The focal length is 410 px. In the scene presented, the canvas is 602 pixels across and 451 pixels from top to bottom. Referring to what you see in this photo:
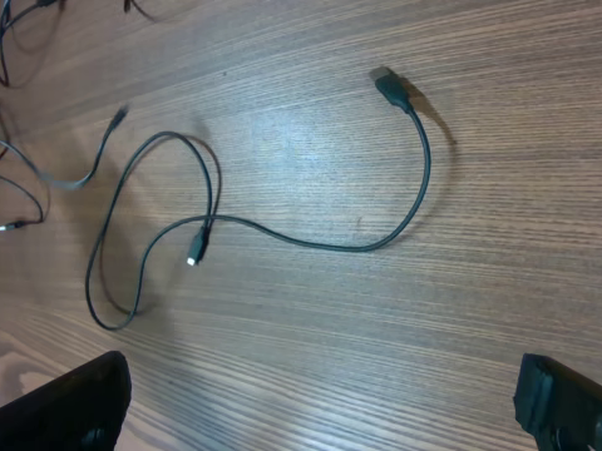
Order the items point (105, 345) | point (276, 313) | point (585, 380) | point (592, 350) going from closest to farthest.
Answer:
point (585, 380) → point (592, 350) → point (276, 313) → point (105, 345)

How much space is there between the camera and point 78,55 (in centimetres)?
49.8

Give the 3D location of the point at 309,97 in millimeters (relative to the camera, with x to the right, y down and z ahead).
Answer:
(7, -104, 330)

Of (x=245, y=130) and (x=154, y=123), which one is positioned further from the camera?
(x=154, y=123)

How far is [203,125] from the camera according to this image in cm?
39.4

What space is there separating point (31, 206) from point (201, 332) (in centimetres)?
33.3

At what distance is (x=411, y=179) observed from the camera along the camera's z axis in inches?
11.30

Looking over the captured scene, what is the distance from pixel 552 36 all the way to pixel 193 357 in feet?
1.31

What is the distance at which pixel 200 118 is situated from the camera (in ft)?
1.30

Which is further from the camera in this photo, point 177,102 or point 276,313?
point 177,102

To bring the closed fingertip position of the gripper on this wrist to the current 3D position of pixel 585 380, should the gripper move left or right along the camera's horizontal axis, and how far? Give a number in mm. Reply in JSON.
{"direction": "right", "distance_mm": 48}

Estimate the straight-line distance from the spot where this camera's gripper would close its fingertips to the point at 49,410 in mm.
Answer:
54

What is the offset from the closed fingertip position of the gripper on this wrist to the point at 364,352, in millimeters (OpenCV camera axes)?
(43, 64, 217)

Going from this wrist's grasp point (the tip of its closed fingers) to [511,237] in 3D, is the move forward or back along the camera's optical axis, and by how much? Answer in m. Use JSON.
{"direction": "forward", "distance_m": 0.158}

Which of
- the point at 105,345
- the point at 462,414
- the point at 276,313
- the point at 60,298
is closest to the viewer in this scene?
the point at 462,414

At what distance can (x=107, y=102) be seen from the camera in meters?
0.47

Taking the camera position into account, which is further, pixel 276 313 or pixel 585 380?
pixel 276 313

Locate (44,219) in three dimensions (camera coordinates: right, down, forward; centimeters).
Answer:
(-33.1, -0.7, 55.0)

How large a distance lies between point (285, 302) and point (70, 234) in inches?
12.64

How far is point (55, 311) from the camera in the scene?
0.54 m

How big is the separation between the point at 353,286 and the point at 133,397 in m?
0.31

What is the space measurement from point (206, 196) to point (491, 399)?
29.2 centimetres

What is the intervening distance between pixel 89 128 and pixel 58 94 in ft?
0.26

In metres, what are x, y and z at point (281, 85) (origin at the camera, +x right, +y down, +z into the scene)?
(-0.016, -0.118, 0.344)

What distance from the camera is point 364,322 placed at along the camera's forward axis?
310mm

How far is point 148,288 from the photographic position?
44.4 centimetres

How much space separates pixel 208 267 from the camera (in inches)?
15.58
